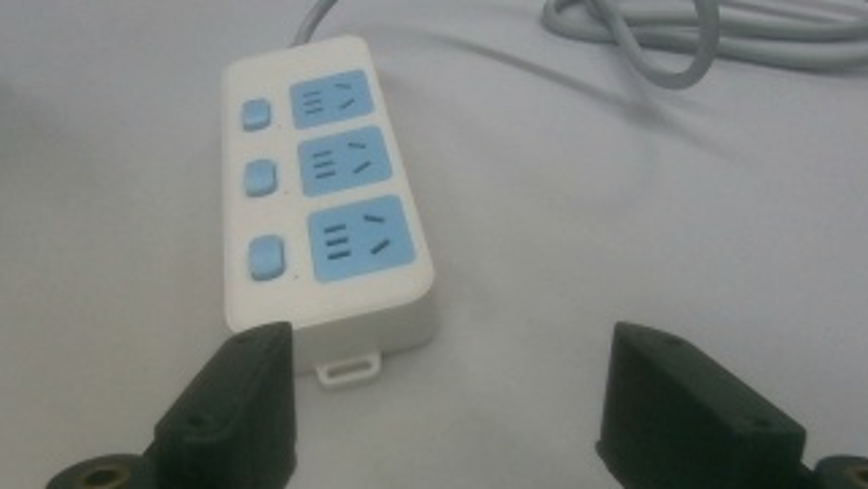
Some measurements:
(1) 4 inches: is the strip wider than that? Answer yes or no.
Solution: no
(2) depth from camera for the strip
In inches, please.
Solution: 8.6 inches
